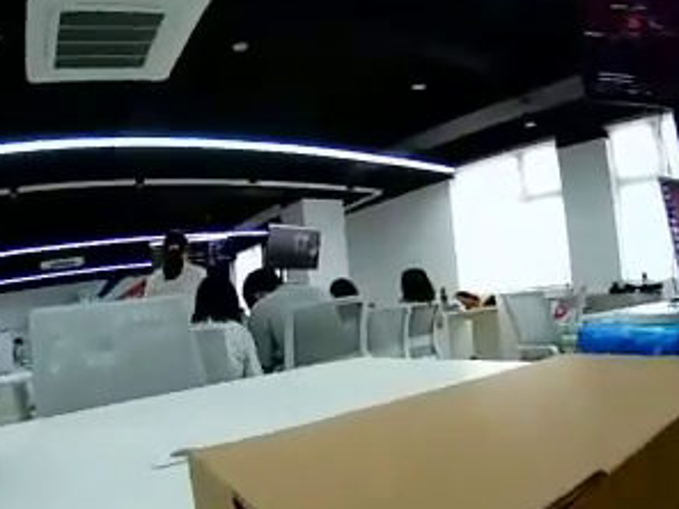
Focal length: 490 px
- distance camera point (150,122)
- The depth is 387.2 centimeters.
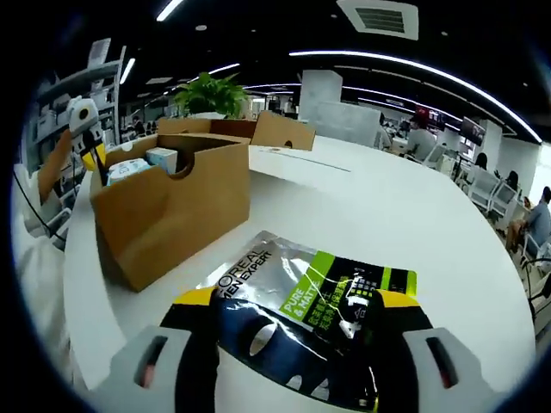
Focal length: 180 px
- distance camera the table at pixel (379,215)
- The depth is 24.2 centimeters.
